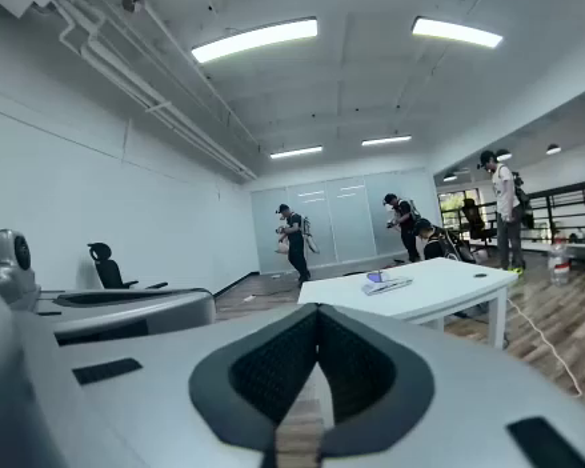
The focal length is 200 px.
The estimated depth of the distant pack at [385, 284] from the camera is 0.81 m.
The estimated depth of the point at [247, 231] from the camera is 5.42 m.
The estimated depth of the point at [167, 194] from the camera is 2.90 m.
